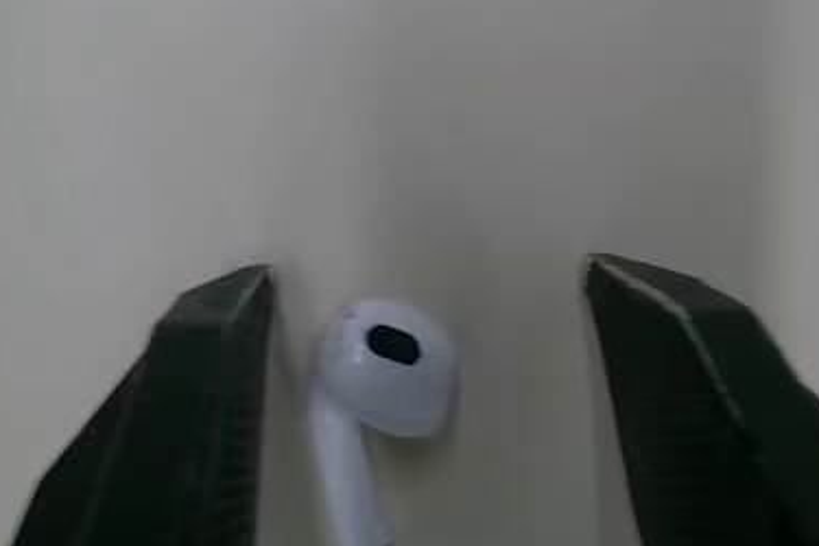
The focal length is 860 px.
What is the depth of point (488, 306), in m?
0.102
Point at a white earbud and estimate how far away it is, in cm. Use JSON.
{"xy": [387, 363], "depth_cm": 9.4}
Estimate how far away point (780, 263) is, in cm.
10.2
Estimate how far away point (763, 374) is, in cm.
6.9
